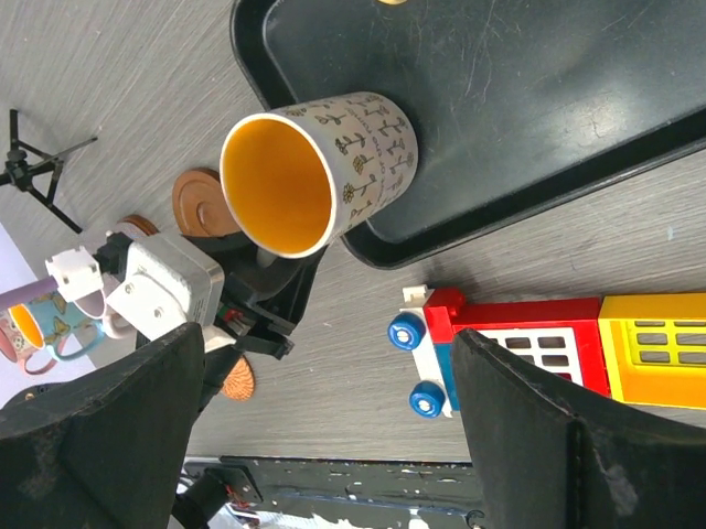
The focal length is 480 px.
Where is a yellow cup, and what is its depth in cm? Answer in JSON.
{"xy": [308, 184], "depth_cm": 34.6}
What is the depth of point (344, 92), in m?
0.367
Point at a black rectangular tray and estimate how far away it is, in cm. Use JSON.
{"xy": [557, 94], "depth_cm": 28.7}
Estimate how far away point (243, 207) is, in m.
0.313
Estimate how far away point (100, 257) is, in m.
0.225
